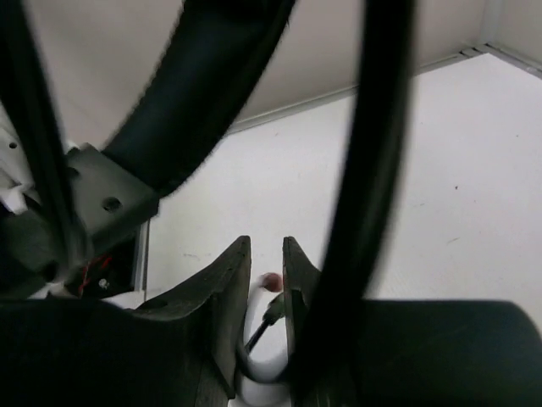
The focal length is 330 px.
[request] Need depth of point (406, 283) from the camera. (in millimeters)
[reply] about 362 millimeters
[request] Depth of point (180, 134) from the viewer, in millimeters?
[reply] about 112 millimeters
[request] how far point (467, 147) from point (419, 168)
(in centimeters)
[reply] about 8.2 centimeters
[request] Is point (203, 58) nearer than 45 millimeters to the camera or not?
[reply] nope
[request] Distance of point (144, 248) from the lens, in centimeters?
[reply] about 48.0 centimeters
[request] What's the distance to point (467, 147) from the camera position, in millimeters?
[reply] about 486 millimeters
